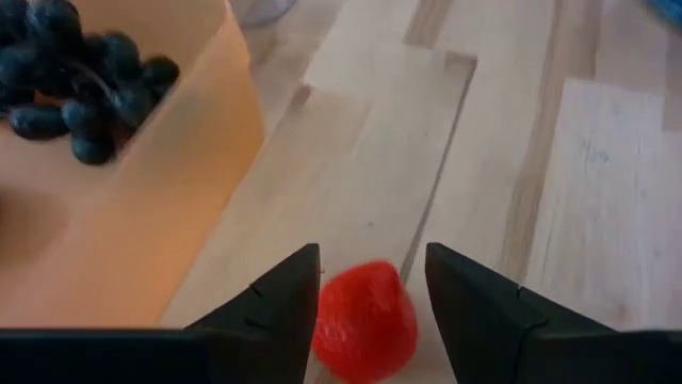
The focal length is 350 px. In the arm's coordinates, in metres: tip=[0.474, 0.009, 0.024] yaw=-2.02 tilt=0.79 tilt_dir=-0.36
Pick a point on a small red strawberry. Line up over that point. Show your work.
Small red strawberry: at (366, 319)
Where the gripper would land: (376, 261)
Offset right in the picture ≈ -0.004 m
Offset up in the picture ≈ -0.019 m
Picture right, in the arm's axes = (cos(yaw), sin(yaw)) = (cos(-2.02), sin(-2.02)) = (-0.434, -0.901)
Picture up, in the arm's axes = (-sin(yaw), cos(yaw)) = (0.901, -0.434)
Move = offset right × picture right + offset up × picture up = -0.004 × (-0.434, -0.901) + (-0.019) × (0.901, -0.434) = (-0.015, 0.012) m
Goal = tip + move = (0.474, 0.009) + (-0.015, 0.012) = (0.459, 0.021) m
Length of the move = √((-0.015)² + 0.012²) = 0.019 m
Lined up already (within 0.02 m)? 0.019 < 0.02, so yes
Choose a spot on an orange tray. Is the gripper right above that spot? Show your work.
Orange tray: at (160, 182)
Where the gripper would land: (376, 261)
Offset right in the picture ≈ -0.071 m
Offset up in the picture ≈ 0.023 m
Picture right, in the arm's axes = (cos(yaw), sin(yaw)) = (cos(-2.02), sin(-2.02)) = (-0.434, -0.901)
Picture up, in the arm's axes = (-sin(yaw), cos(yaw)) = (0.901, -0.434)
Move = offset right × picture right + offset up × picture up = -0.071 × (-0.434, -0.901) + 0.023 × (0.901, -0.434) = (0.052, 0.054) m
Goal = tip + move = (0.474, 0.009) + (0.052, 0.054) = (0.526, 0.063) m
Length of the move = √(0.052² + 0.054²) = 0.075 m
Lined up (within 0.02 m)? 0.075 ≥ 0.02, so no
